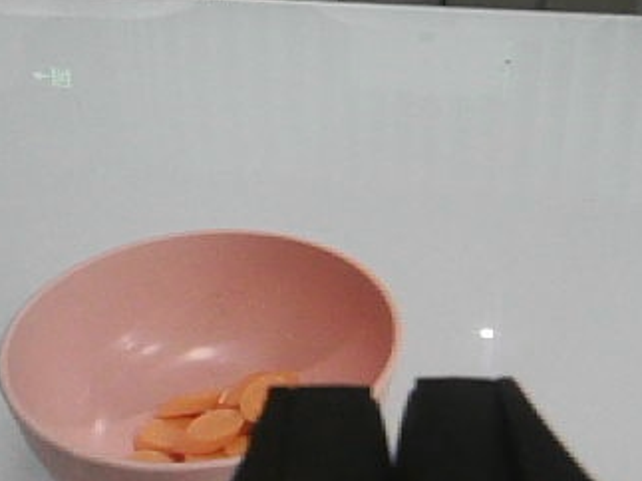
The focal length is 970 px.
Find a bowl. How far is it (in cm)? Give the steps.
Pixel: (158, 320)
Edges: (43, 462), (335, 252)
Apparent span = √((335 − 43)² + (462 − 252)²) = 360 px
Actual span ≈ 13.2 cm
Depth = focal length × actual span / apparent span = 970 × 13.2 / 360 = 35.6 cm
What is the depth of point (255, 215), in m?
0.513
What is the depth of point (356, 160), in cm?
57.4
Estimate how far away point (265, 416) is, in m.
0.108
